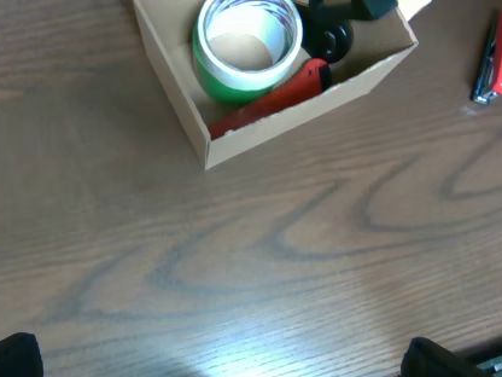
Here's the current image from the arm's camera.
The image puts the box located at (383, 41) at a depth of thirty-four centimetres.
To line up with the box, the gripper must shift right.
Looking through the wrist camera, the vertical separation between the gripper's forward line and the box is six centimetres up.
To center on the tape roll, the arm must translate right.
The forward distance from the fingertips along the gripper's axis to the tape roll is thirty-three centimetres.
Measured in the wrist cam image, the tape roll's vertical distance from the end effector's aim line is eight centimetres up.
